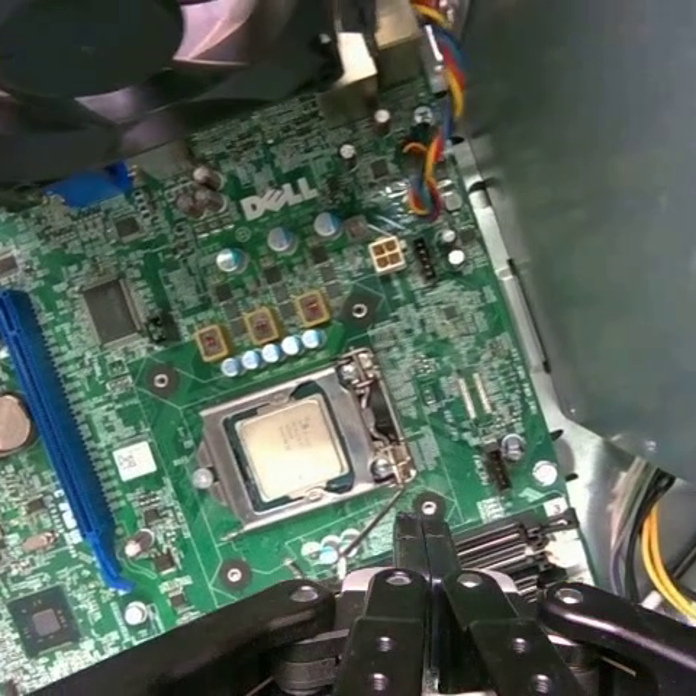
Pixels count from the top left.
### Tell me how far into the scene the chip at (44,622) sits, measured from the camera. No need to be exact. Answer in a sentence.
The chip at (44,622) has a depth from the camera of 21 centimetres.

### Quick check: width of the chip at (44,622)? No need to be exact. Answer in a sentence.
The physical width of the chip at (44,622) comes out to 2 centimetres.

